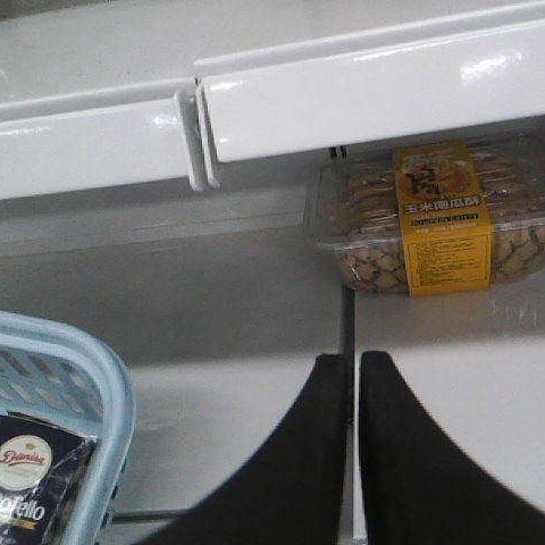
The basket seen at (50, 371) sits 28.9 cm from the gripper's fingertips.
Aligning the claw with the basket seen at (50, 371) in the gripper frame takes 18.0 cm left and 11.7 cm down.
